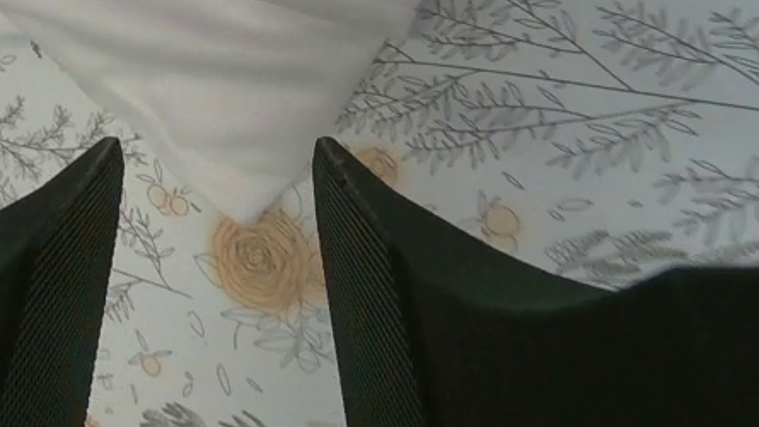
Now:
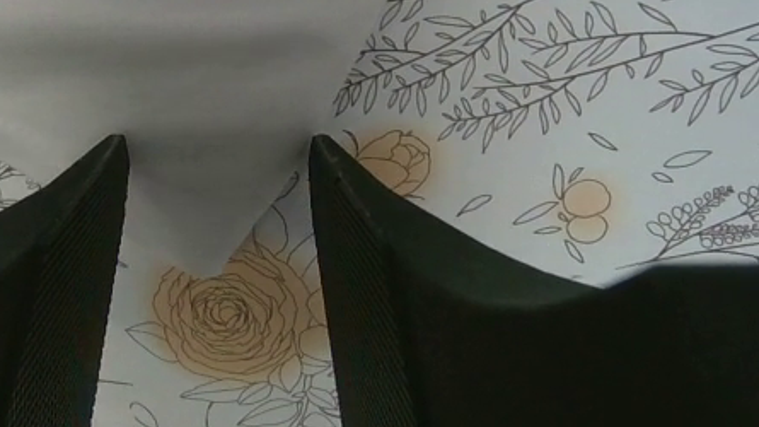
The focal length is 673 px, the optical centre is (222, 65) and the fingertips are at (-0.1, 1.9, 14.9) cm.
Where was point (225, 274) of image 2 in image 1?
[259, 229]
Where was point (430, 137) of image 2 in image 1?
[397, 157]
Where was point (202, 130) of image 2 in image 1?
[256, 129]
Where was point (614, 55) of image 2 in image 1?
[522, 120]
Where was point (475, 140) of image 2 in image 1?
[426, 165]
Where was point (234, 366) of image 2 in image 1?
[257, 298]
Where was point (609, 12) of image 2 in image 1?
[518, 90]
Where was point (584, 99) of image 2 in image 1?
[500, 148]
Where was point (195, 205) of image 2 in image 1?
[246, 178]
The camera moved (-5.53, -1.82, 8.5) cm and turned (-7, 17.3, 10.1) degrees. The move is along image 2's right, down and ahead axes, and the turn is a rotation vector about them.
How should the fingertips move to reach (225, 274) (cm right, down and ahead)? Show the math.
Match in image 1: (259, 229)
Lens distortion: small
Corrected for the turn = (259, 229) rotated by (7, -17.3, -10.1) degrees = (76, 156)
Shift in x = 76 - 225 = -149 px
Pixels from centre = 76 - 222 = -146 px
Depth = (focal length * move right - pixels from centre * move ahead) / shift = (673 * (-5.53) - (-146) * 8.5) / (-149) = (-3721.69 - (-1241)) / (-149) = -2480.69 / (-149) = 16.6 cm
Right of the camera = (x - centre x) * depth / focal length = (225 - 222) * 16.6 / 673 = 0.1 cm
Down from the camera = (y - centre y) * depth / focal length = (274 - 65) * 16.6 / 673 = 5.2 cm
Offset = (right, down, depth) - fingertips = (0.1, 5.2, 16.6) - (-0.1, 1.9, 14.9) = (0.2, 3.3, 1.7) cm
If I closed now, would that point be between the fingertips? no
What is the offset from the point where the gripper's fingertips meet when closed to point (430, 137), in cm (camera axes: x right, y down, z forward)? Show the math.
Match in image 1: (397, 157)
Lens distortion: small
Corrected for the turn = (397, 157) rotated by (7, -17.3, -10.1) degrees = (196, 59)
Shift in x = 196 - 430 = -234 px
Pixels from centre = 196 - 222 = -26 px
Depth = (focal length * move right - pixels from centre * move ahead) / shift = (673 * (-5.53) - (-26) * 8.5) / (-234) = (-3721.69 - (-221)) / (-234) = -3500.69 / (-234) = 15.0 cm
Right of the camera = (x - centre x) * depth / focal length = (430 - 222) * 15.0 / 673 = 4.6 cm
Down from the camera = (y - centre y) * depth / focal length = (137 - 65) * 15.0 / 673 = 1.6 cm
Offset = (right, down, depth) - fingertips = (4.6, 1.6, 15.0) - (-0.1, 1.9, 14.9) = (4.7, -0.3, 0.1) cm
If I closed now, would that point be between the fingertips? maybe
